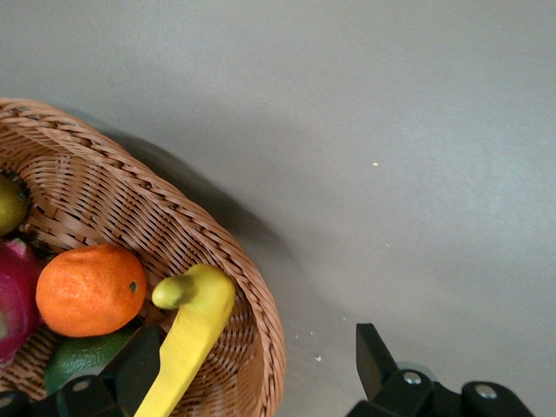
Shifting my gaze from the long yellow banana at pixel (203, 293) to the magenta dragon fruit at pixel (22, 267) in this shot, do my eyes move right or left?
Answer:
left
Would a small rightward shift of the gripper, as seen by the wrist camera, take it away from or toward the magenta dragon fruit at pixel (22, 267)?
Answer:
away from
